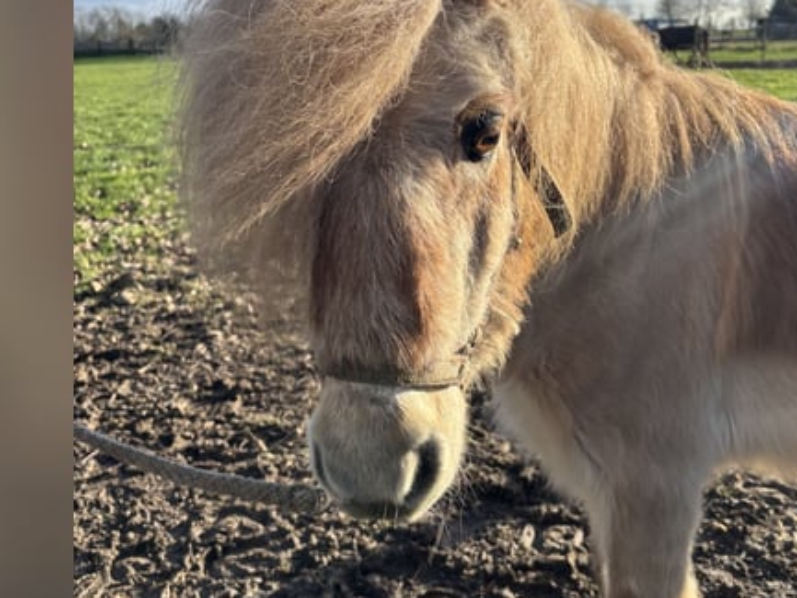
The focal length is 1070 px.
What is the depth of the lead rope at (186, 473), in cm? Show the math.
Edge pixels: (76, 439), (329, 506)
True size: about 23.7 cm
Size in the image = sqrt((329 - 76)^2 + (506 - 439)^2) = 262 px
Depth = focal length * true size / size in the image = 1070 * 23.7 / 262 = 96.8 cm
